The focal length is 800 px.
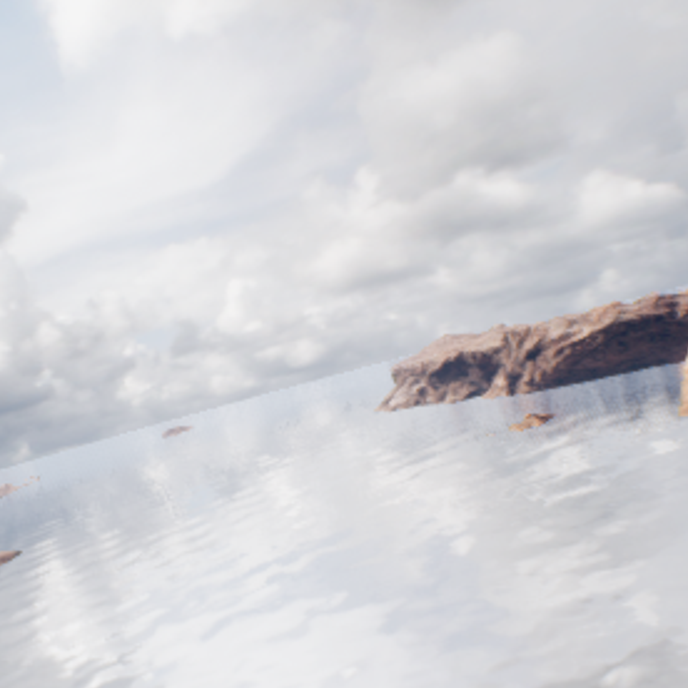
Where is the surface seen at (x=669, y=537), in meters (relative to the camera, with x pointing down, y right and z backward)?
(18.38, 28.55, -77.43)

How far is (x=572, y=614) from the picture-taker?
6441 centimetres

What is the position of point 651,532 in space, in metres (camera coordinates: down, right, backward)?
(18.55, 27.94, -79.92)

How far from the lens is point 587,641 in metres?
59.0

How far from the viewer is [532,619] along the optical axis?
64933 mm

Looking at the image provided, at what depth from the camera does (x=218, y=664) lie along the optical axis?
226 ft

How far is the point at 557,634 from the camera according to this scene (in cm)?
6124

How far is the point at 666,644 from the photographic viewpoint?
56293 mm

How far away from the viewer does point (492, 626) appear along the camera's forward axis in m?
65.1

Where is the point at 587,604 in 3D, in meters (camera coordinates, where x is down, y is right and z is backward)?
(21.28, 18.59, -65.76)

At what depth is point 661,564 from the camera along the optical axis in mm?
71013

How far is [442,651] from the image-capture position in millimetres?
62069
